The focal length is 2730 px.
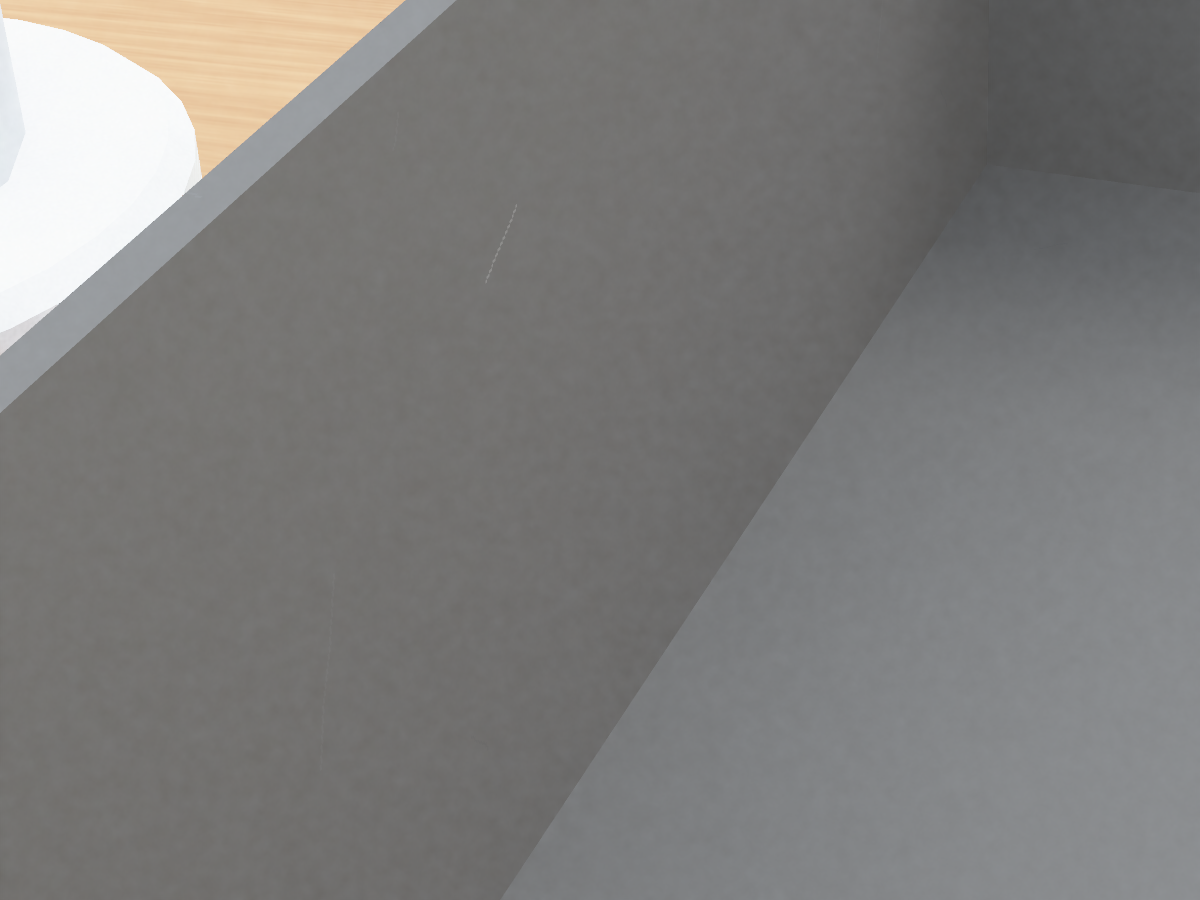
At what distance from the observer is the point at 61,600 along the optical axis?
238 mm

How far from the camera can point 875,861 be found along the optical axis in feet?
1.132

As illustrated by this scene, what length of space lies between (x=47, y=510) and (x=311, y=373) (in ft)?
0.150

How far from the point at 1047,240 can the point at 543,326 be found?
0.174m

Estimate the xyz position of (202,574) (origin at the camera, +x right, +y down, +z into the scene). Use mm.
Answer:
(-38, 12, 260)

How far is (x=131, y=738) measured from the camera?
25.3cm

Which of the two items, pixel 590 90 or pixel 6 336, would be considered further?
pixel 6 336

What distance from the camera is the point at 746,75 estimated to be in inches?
14.77

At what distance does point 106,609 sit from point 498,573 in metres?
0.086

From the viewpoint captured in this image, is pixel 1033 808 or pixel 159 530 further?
pixel 1033 808

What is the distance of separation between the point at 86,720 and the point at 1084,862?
147 millimetres

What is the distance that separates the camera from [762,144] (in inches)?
15.19

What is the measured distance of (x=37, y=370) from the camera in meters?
0.230

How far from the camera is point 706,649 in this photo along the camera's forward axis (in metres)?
0.384

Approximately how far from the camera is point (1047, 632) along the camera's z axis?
0.382 metres

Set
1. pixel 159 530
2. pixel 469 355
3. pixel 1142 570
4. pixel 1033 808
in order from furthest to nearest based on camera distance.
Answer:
pixel 1142 570 → pixel 1033 808 → pixel 469 355 → pixel 159 530

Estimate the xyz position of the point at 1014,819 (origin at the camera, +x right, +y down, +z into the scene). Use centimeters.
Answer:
(5.3, 4.7, 35.0)

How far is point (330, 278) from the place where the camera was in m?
0.274

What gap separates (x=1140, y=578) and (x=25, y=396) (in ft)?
0.681

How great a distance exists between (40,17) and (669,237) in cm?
27.6

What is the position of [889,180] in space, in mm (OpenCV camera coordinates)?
(47, -44, 446)

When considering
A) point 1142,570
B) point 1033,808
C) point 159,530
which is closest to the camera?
point 159,530

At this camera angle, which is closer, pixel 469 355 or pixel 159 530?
pixel 159 530
